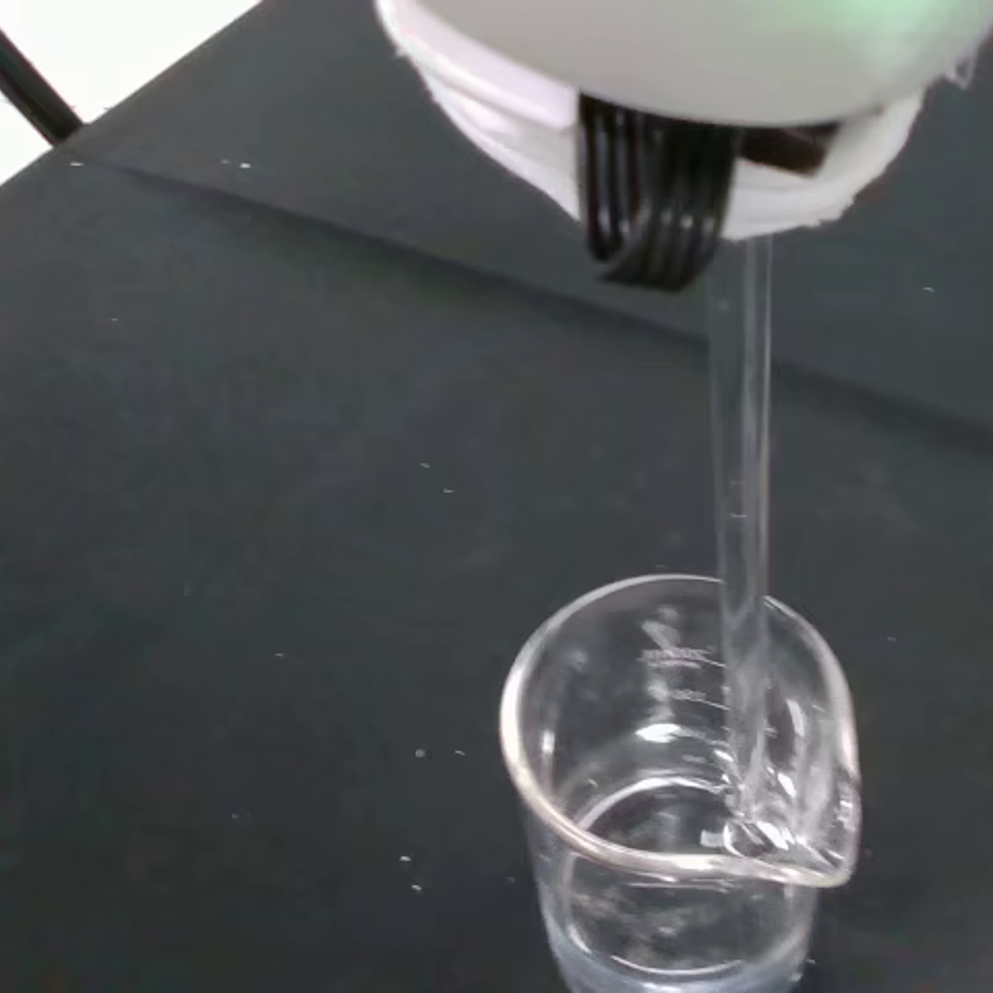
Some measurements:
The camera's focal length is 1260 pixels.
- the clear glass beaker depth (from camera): 29 centimetres.
